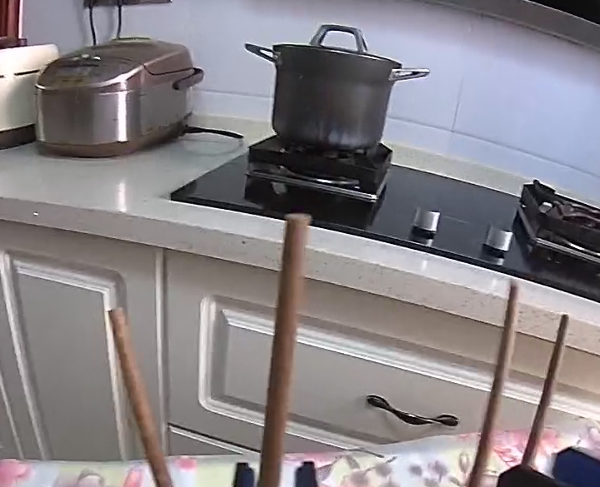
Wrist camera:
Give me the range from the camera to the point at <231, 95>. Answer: 117.6 cm
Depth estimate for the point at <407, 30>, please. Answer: 103.4 cm
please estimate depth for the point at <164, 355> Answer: 74.7 cm
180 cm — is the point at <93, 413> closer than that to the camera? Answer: yep
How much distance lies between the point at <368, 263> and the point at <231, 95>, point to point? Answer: 73.6 cm
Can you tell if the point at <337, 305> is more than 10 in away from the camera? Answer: yep
